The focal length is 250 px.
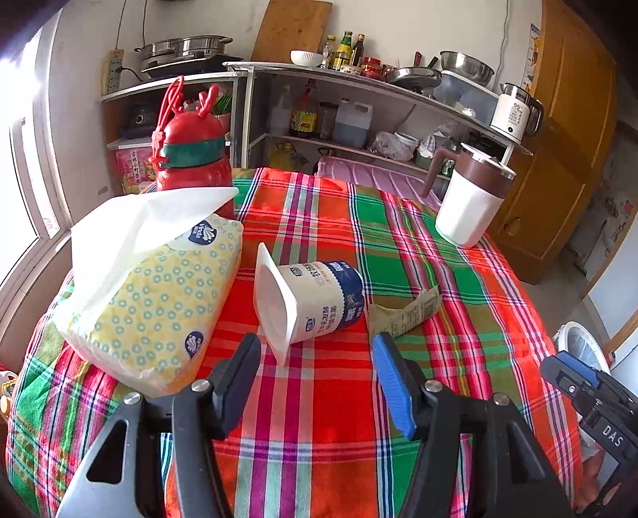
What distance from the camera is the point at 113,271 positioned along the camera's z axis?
100mm

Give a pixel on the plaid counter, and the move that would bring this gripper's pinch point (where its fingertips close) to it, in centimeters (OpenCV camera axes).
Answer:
(319, 418), offset (0.3, 5.4, 0.1)

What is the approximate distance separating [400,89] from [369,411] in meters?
0.834

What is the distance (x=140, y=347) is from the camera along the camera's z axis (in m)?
0.096

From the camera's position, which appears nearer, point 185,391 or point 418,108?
point 185,391

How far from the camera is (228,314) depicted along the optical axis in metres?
0.173

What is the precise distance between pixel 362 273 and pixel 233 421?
0.609 feet

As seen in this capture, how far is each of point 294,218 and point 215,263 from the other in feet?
0.486

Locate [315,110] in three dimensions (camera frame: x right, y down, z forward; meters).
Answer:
(0.000, -0.714, 0.901)

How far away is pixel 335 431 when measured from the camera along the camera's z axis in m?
0.127

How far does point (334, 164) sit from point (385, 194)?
69.7 centimetres

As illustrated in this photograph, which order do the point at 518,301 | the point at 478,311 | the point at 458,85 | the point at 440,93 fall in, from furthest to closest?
the point at 440,93
the point at 458,85
the point at 518,301
the point at 478,311

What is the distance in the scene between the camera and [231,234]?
0.167 meters

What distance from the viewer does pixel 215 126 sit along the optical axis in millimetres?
168

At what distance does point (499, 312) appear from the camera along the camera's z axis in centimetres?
22.1

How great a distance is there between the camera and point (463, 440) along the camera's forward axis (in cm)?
12.3

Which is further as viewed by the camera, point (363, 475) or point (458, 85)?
point (458, 85)

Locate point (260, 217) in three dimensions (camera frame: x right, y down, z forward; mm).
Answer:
(-62, -65, 270)
